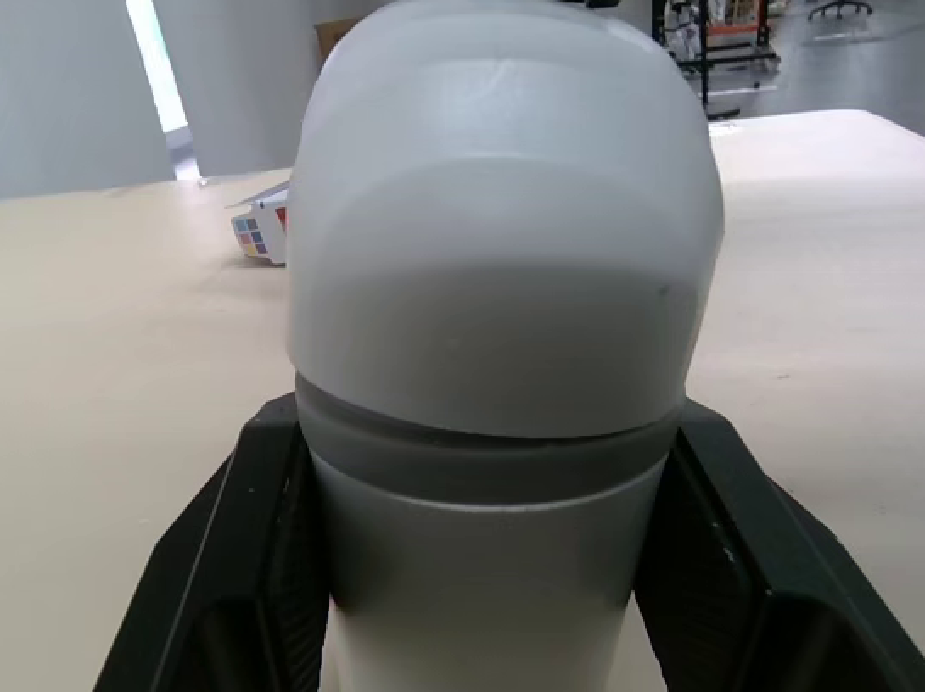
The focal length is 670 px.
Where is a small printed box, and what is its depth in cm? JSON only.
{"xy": [258, 229], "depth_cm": 36.0}
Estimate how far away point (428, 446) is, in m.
0.06
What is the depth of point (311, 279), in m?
0.06
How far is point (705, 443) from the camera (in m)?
0.07
